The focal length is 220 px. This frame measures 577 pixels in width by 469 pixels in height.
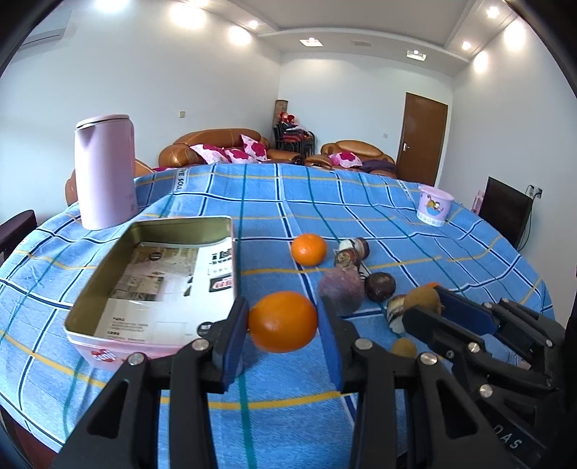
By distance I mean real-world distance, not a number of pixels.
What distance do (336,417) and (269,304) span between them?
0.336 feet

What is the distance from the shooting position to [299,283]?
0.821ft

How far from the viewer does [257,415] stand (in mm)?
120

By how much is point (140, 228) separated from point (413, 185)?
2.355ft

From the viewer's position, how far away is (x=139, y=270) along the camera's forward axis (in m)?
0.24

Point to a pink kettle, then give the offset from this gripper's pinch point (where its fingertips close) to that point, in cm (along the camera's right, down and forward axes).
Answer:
(105, 173), offset (-31.6, -16.6, 15.4)

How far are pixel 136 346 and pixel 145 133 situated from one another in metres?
2.60

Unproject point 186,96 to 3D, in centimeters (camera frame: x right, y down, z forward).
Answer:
(-120.4, -189.1, 211.7)

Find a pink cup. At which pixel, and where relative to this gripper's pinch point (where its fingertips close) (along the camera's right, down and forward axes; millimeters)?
(434, 206), offset (374, -135, 311)

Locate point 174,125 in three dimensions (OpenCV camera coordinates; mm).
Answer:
(-1307, -1479, 2160)

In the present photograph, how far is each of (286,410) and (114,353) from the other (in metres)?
0.13

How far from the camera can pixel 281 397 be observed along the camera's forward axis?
134 mm

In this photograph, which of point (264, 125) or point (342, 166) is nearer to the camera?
point (342, 166)

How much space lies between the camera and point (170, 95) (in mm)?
1897

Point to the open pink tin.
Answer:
(90, 346)

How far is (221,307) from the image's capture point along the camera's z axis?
205 mm

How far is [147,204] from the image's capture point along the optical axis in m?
0.42

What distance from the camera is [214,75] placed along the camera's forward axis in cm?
231.7

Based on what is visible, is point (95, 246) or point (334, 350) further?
point (95, 246)

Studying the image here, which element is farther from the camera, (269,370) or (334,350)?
(269,370)

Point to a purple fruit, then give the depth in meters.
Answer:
(340, 290), 0.189 meters
